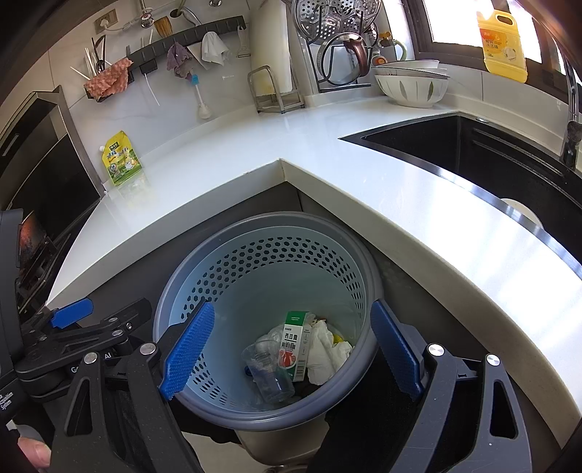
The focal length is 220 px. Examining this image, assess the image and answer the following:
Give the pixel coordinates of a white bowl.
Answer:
[411,87]

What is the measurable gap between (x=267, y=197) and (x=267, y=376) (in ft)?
0.974

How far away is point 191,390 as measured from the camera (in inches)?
6.70

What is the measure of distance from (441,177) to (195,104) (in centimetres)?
79.6

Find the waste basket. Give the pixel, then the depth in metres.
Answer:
(203,262), 0.308 metres

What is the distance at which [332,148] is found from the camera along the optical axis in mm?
274

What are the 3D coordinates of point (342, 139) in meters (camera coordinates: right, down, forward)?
(0.075, -0.162, 0.300)

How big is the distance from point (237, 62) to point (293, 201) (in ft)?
2.186

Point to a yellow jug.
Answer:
[502, 40]

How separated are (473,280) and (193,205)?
11.80 inches

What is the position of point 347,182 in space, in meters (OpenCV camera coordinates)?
(0.052, -0.062, 0.203)

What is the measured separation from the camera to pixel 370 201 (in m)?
0.174

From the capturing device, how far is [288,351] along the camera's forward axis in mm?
354

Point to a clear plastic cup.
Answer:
[268,375]

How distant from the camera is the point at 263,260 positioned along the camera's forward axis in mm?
357

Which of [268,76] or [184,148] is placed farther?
[184,148]

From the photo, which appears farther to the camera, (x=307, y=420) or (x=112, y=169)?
(x=112, y=169)

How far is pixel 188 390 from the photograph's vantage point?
16.7 cm

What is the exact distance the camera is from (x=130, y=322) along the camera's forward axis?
12.0 centimetres

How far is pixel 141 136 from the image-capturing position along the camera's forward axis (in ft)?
1.928

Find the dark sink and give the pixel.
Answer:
(473, 153)

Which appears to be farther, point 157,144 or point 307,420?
point 157,144
